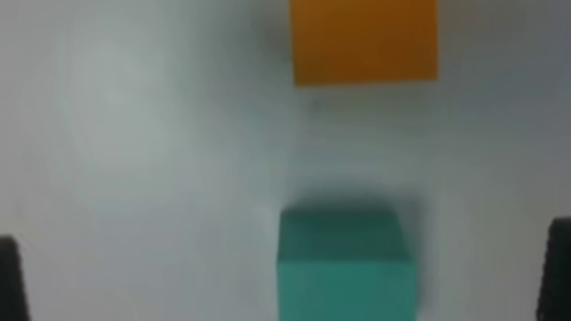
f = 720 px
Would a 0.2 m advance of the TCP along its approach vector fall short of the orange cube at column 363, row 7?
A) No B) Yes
A
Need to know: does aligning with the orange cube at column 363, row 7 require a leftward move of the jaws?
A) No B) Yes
A
